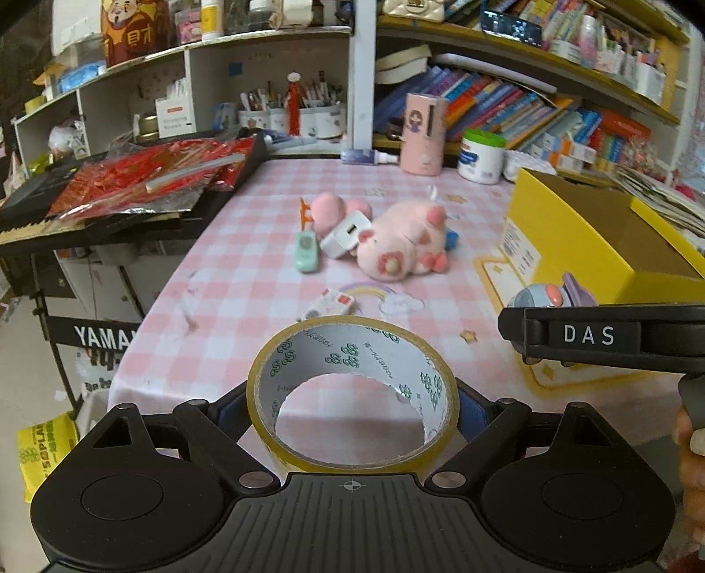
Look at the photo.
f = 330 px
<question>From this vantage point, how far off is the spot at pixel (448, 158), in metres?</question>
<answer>0.691</answer>
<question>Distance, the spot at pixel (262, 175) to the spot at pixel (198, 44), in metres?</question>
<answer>0.412</answer>
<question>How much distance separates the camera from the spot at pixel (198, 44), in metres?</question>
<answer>0.532</answer>
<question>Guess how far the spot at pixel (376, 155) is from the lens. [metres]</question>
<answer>0.640</answer>
